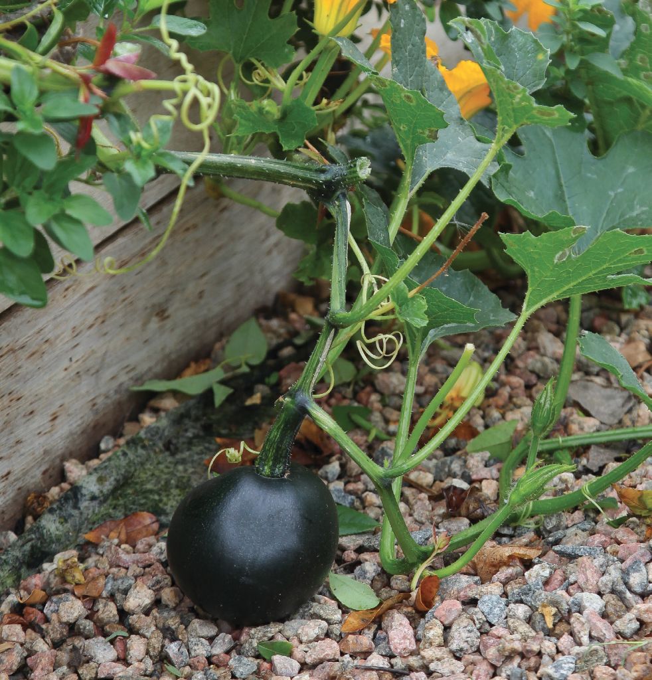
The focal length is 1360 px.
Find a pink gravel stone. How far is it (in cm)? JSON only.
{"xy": [399, 633], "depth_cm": 79.4}
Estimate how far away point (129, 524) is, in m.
0.931
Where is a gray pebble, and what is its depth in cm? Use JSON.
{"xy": [578, 550], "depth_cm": 83.0}
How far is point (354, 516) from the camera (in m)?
0.916
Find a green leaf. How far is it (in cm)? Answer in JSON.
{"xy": [512, 73], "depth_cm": 83.5}
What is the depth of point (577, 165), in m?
0.954
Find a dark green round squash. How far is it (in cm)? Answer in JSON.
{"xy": [253, 543], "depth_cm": 79.0}
